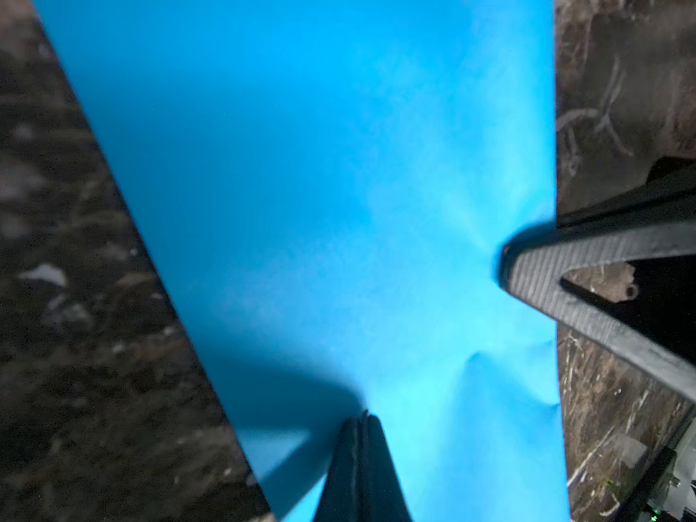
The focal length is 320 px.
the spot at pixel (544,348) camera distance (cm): 12.9
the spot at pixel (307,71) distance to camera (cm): 6.2
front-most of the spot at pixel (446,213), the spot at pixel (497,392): spot at pixel (446,213)
